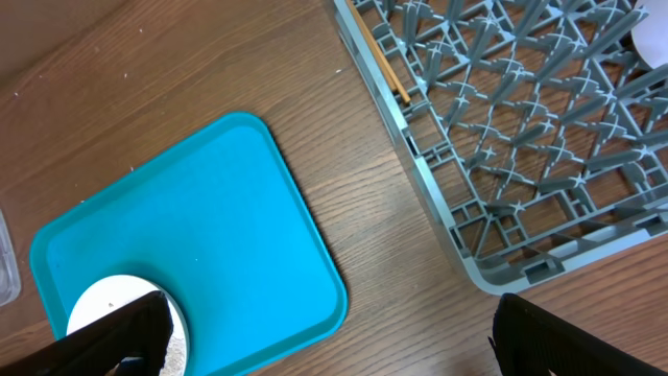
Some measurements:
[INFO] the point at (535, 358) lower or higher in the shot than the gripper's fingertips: Lower.
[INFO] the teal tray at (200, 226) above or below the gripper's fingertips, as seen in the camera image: Above.
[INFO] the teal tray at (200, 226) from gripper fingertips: 39.9 cm.
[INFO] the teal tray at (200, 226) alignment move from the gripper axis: 17.7 cm to the left and 16.5 cm down.
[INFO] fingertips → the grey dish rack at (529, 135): 32.0 cm.
